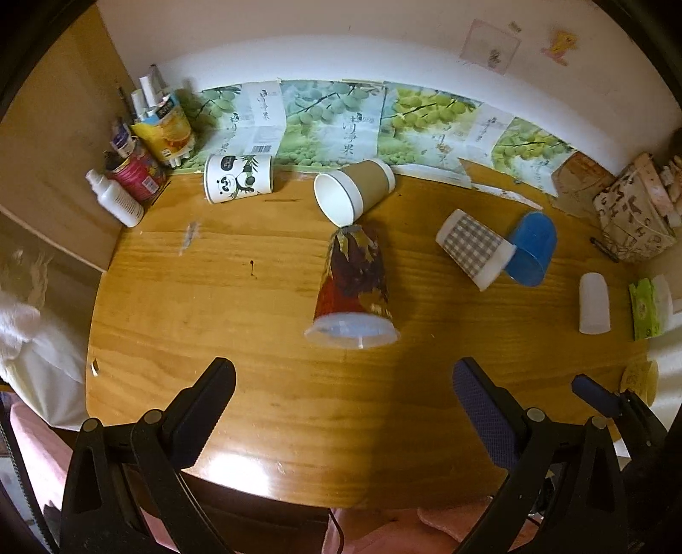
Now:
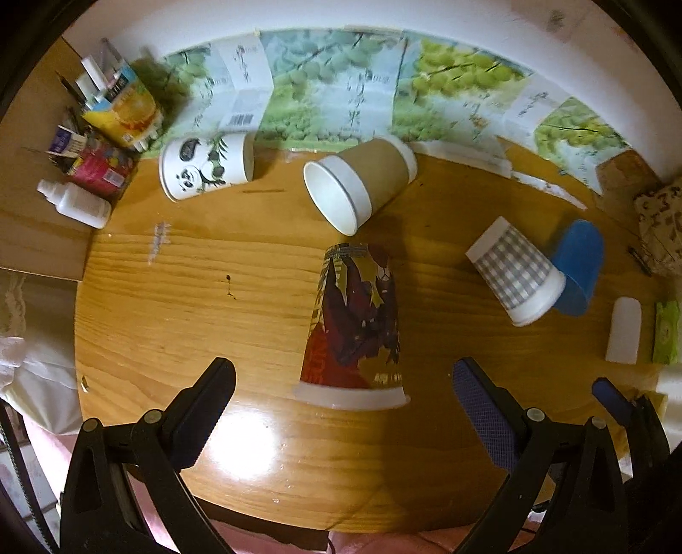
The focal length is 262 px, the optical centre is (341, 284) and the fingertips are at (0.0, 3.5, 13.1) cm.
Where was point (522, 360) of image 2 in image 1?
[497, 326]
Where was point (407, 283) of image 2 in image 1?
[391, 264]
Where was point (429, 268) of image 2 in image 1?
[408, 253]
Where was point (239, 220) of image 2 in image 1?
[260, 220]
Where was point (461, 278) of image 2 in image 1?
[435, 260]
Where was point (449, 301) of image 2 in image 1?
[425, 277]
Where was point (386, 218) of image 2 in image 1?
[373, 218]
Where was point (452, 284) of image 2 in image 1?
[427, 265]
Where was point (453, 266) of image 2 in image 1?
[427, 252]
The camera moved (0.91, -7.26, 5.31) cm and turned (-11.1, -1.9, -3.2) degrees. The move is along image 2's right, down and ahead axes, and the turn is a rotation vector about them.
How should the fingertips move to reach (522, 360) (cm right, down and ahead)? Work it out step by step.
Same point in image 1: (497, 326)
Lens distortion: too large to triangulate
Depth ~ 25.3 cm
Right of the camera ~ 22.1 cm
Down from the camera ~ 9.2 cm
Offset = (right, down, depth) - fingertips = (22.1, 9.2, 25.3) - (0.0, 3.5, 13.1) = (22.1, 5.7, 12.2) cm
If I closed now, would that point be between the fingertips? no
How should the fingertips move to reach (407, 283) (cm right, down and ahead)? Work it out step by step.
Same point in image 1: (391, 264)
Lens distortion: small
With the camera's turn undone = (391, 264) rotated by (11.1, 1.9, 3.2) degrees = (404, 214)
Disparity in y = 214 - 283 = -69 px
Pixels from centre = 214 - 284 = -70 px
Depth = (focal length * move down - pixels from centre * move ahead) / disparity = (262 * (-7.26) - (-70) * 5.31) / (-69) = (-1902.12 - (-371.7)) / (-69) = -1530.42 / (-69) = 22.2 cm
Right of the camera ~ 5.8 cm
Down from the camera ~ -0.1 cm
Offset = (right, down, depth) - fingertips = (5.8, -0.1, 22.2) - (0.0, 3.5, 13.1) = (5.8, -3.6, 9.1) cm
If I closed now, would that point be between the fingertips? no
